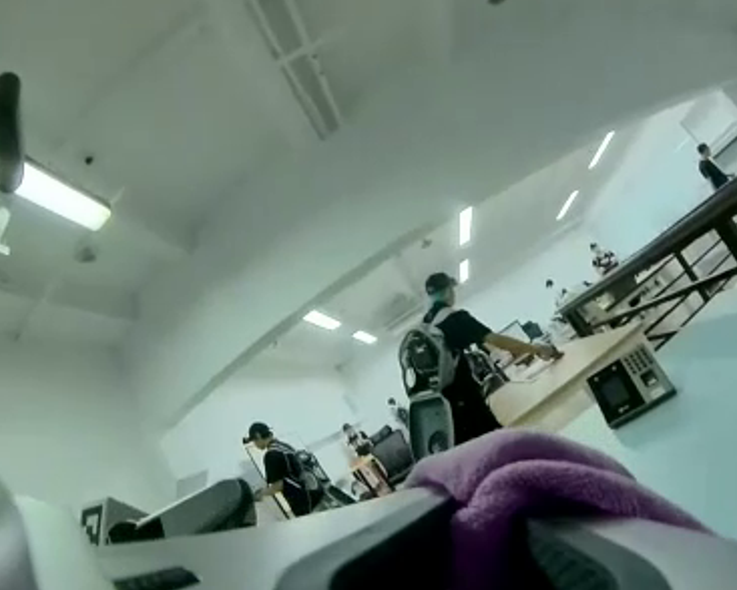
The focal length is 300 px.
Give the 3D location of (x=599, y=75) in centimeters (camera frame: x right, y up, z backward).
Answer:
(212.0, 243.2, -220.4)

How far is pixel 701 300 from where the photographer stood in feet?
5.584

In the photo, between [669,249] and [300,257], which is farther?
[300,257]

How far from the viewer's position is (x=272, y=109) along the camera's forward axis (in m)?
2.387

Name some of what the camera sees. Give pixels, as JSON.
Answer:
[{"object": "cloth", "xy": [495, 574]}]

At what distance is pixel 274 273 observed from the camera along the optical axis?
265.3 cm

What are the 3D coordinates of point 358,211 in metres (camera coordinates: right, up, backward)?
(-0.097, 0.684, -2.572)

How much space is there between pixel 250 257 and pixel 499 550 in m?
2.912

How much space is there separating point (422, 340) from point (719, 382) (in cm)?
148.9

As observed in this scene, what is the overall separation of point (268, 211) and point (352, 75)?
4.547 feet

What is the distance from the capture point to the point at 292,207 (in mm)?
2739

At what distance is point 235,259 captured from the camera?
278.4 cm

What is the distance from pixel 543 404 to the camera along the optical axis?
1034 millimetres

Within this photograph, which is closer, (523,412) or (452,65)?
(523,412)

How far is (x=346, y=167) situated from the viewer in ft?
8.818

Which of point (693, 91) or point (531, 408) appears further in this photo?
point (693, 91)

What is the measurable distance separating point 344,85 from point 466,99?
1.100 m

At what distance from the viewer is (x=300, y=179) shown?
9.112 ft
